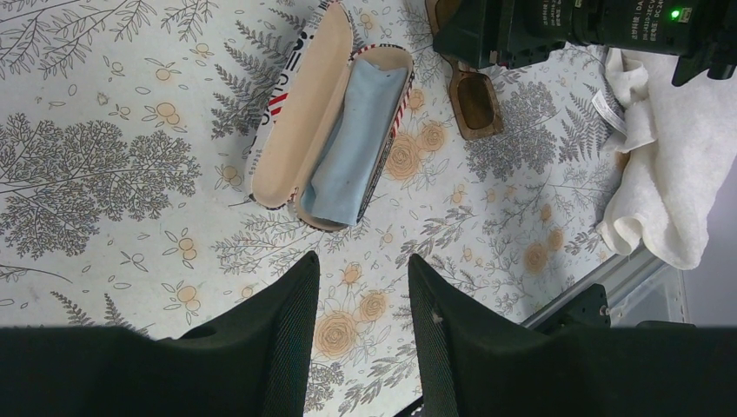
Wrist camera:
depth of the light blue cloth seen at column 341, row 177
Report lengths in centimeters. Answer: 28.1
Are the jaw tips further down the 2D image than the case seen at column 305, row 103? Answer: Yep.
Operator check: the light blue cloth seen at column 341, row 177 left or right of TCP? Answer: left
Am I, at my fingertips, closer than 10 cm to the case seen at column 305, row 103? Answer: Nope.
